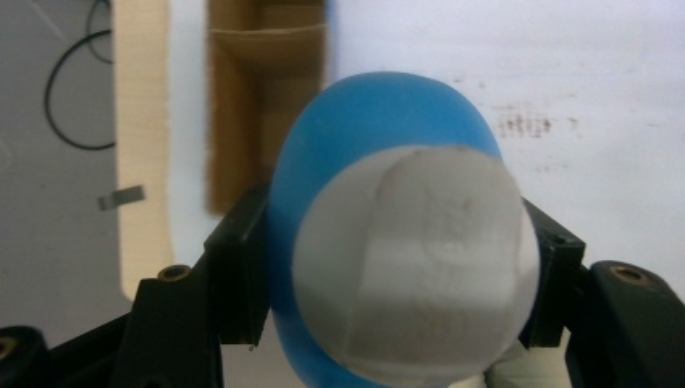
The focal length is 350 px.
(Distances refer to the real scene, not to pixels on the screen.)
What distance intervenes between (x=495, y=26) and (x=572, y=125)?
0.16 metres

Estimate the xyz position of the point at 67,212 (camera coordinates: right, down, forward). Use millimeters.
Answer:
(-911, 60, 1149)

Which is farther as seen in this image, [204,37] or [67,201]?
[67,201]

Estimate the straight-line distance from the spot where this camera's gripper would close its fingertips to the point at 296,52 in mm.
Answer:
260

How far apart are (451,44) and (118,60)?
17.29 inches

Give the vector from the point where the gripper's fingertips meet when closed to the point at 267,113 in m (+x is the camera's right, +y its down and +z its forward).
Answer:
(-0.102, -0.106, 0.317)

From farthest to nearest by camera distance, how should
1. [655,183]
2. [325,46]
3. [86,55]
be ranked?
[86,55] > [655,183] > [325,46]

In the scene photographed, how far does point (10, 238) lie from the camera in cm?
116.3

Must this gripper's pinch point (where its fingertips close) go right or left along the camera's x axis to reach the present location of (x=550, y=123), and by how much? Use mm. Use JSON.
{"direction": "right", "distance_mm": 249}

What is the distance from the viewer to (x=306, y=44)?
11.96 inches

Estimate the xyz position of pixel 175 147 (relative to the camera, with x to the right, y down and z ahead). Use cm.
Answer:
(-22.1, -6.1, 46.1)

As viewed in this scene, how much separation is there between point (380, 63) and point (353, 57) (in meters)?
0.04

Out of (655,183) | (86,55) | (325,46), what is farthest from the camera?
(86,55)

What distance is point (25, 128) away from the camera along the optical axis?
3.728ft

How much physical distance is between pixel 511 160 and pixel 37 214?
1.42m

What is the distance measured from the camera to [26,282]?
1.17 meters

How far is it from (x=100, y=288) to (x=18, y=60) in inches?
30.77

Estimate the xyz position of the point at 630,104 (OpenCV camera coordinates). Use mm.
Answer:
(356, -111, 430)

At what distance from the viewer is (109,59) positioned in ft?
3.65

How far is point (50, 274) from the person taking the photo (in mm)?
1163

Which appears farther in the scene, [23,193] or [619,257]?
[23,193]

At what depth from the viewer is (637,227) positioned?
43.6 centimetres

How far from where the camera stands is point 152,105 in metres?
0.47

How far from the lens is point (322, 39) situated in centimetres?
28.0

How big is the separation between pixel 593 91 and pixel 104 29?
4.338ft

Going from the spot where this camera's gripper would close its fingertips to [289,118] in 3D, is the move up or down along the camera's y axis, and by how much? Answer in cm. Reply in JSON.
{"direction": "up", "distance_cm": 10.0}
